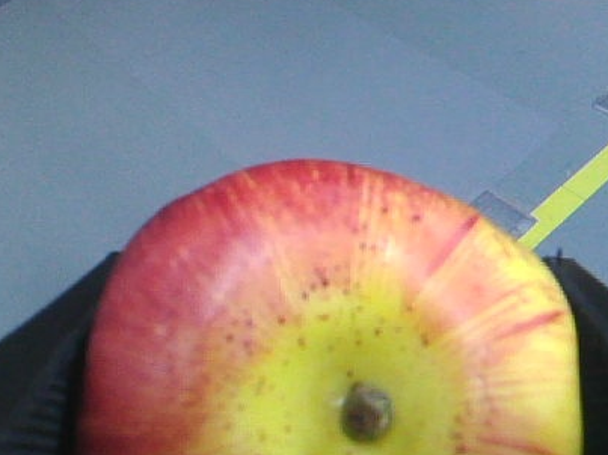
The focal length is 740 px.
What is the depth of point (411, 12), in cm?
200.5
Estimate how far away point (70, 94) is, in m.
1.921
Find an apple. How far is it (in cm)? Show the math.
Position in the image: (319, 335)
Edges: (91, 333), (574, 333)
Span in pixels = 574 - 91 = 483 px
Real span ≈ 6.1 cm
Depth = focal length · real span / span in pixels = 740 · 6.1 / 483 = 9.3 cm
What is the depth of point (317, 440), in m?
0.090
